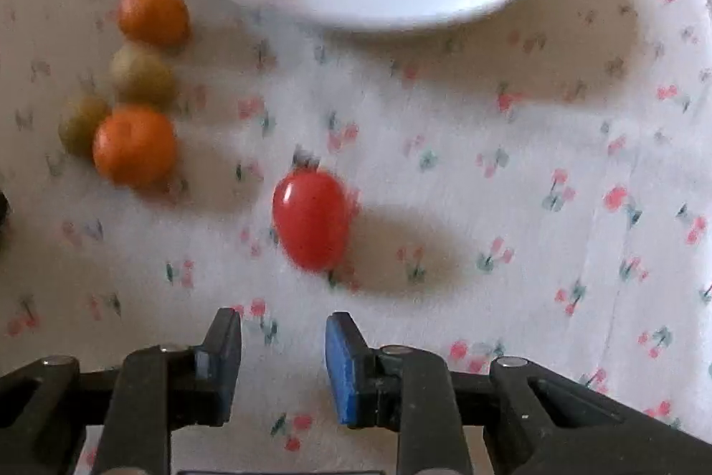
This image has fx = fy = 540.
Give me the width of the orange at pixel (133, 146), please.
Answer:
approximately 35 mm
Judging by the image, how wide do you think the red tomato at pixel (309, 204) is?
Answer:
approximately 26 mm
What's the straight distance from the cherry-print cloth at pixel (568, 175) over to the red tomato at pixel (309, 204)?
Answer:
approximately 114 mm
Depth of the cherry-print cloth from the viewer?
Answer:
approximately 201 mm
